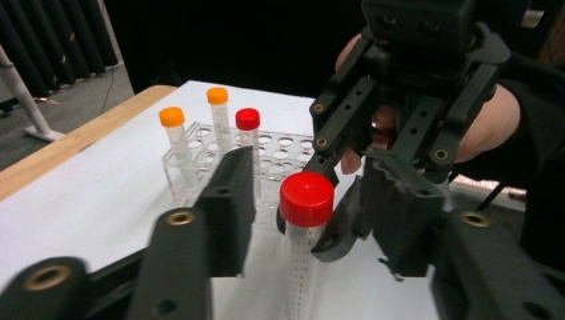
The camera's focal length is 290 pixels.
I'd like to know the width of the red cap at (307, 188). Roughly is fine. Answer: 2 centimetres
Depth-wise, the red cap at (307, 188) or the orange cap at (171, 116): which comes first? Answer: the red cap
